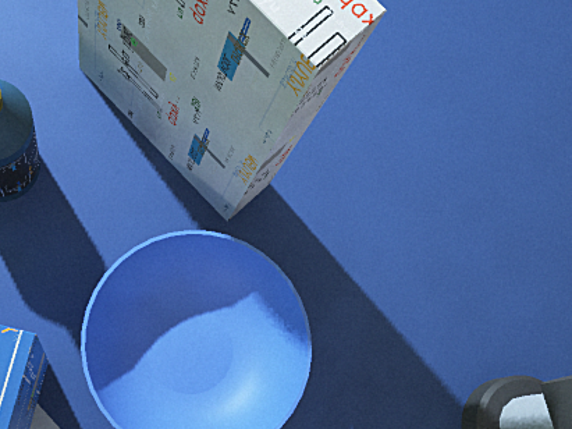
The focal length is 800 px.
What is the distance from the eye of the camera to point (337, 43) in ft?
1.412

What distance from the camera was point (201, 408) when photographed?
2.092 feet

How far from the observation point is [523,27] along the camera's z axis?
82.2 cm

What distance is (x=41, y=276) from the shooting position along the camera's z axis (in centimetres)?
64.2

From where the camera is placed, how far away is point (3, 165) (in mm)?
575

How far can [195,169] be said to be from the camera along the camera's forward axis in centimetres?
66.2

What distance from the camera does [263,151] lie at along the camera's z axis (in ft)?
1.776
